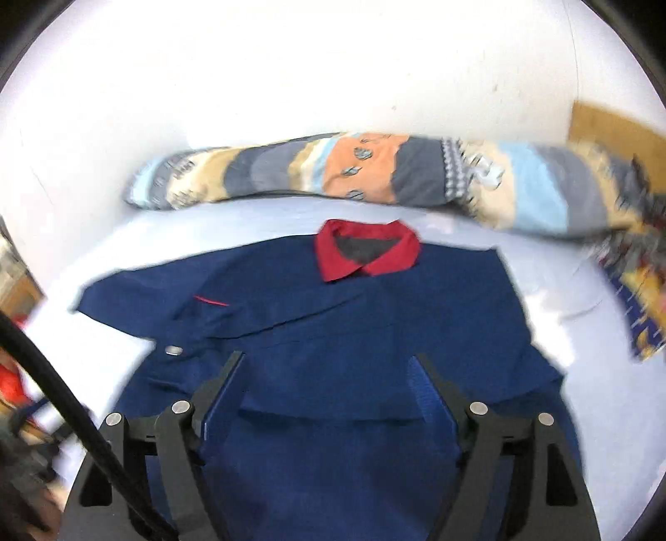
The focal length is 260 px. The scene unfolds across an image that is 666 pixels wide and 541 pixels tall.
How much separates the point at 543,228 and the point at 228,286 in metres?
0.63

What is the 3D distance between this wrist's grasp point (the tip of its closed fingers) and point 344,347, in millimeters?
170

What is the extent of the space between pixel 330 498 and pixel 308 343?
0.18m

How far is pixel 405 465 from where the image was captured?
0.18 m

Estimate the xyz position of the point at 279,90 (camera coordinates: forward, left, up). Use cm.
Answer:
(87.5, 21.4, 86.0)

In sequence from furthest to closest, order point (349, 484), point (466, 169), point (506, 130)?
1. point (506, 130)
2. point (466, 169)
3. point (349, 484)

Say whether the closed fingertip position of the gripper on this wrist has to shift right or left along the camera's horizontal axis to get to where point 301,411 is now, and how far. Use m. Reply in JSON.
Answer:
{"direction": "left", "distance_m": 0.028}

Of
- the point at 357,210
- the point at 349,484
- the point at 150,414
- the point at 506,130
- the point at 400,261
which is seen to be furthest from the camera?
the point at 506,130

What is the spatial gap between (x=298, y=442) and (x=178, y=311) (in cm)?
27.0

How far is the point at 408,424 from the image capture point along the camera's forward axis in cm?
21.3

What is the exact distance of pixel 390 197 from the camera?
54.1cm

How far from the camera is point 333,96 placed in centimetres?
85.6

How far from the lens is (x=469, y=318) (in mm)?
287

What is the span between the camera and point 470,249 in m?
0.39

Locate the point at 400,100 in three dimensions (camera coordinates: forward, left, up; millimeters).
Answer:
(801, -291, 744)

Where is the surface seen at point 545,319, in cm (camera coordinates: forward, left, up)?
(26.9, -31.5, -4.9)

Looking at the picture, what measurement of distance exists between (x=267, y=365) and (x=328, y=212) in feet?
1.30

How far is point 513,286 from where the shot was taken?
300 mm

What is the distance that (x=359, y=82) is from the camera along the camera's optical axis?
78.7 cm

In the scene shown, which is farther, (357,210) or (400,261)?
(357,210)

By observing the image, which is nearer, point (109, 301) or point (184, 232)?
point (109, 301)

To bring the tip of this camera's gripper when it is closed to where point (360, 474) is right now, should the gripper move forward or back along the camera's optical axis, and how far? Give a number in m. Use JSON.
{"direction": "forward", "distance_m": 0.052}

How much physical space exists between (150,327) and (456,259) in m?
0.51

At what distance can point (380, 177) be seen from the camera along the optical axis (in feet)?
1.72

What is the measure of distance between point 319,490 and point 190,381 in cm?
20.0

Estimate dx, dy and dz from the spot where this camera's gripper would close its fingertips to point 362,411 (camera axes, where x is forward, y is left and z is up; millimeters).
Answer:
(103, -33, -89)

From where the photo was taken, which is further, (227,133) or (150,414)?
(227,133)
